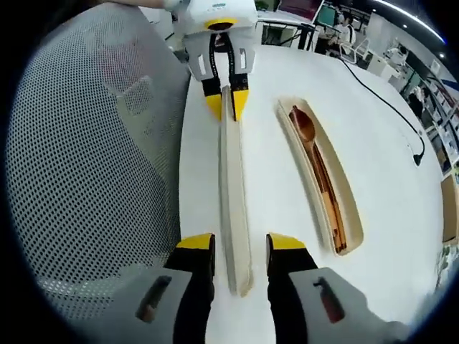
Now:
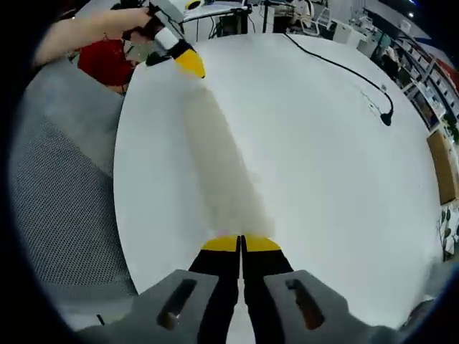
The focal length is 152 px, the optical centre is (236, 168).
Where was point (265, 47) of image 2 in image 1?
[328, 71]
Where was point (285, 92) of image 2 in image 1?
[354, 119]
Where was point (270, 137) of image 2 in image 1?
[351, 157]
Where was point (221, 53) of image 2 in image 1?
[293, 64]
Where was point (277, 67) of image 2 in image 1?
[344, 94]
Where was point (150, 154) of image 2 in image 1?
[242, 144]
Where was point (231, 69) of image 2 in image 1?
[309, 84]
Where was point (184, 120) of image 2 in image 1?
[278, 119]
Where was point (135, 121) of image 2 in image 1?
hidden
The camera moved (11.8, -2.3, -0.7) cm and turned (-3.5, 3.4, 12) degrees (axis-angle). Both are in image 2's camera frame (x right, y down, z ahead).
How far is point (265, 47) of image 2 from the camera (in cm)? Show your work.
In image 1: (328, 71)
Lens distortion: too large to triangulate
Estimated depth ~ 34.7 cm
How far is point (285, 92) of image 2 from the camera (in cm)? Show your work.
In image 1: (354, 119)
Lens distortion: too large to triangulate
Estimated depth ~ 25.2 cm
